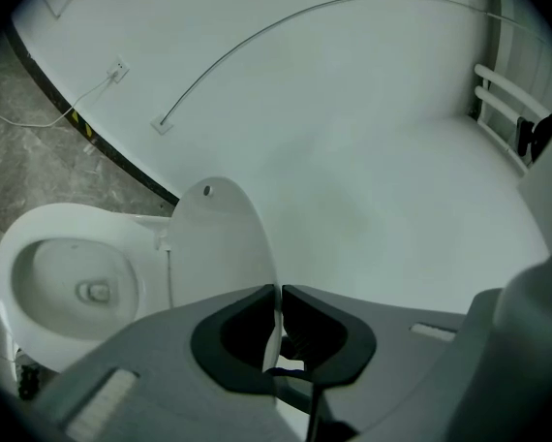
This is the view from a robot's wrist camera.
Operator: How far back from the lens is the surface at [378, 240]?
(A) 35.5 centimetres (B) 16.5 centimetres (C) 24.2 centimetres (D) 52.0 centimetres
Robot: D
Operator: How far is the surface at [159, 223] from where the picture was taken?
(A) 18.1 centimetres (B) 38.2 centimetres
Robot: B
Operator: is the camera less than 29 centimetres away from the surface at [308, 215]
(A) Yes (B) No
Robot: B
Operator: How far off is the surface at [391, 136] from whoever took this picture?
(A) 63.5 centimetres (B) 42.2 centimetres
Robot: A
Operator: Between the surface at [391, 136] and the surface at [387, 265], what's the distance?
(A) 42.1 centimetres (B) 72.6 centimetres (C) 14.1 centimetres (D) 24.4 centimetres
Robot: B
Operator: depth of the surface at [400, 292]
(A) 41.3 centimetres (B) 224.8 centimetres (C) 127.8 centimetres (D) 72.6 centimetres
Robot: A
